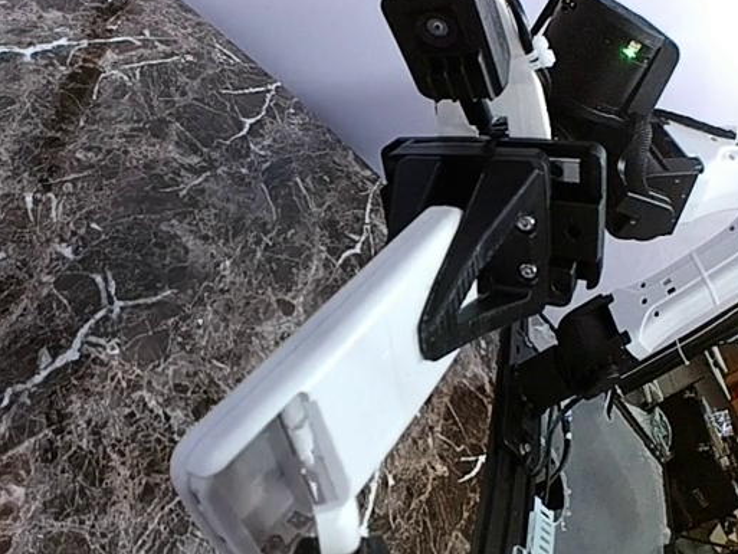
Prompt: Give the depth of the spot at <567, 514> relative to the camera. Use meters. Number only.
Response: 0.487

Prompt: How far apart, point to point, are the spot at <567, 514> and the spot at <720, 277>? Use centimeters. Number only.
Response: 30.4

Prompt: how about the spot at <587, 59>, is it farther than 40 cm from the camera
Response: No.

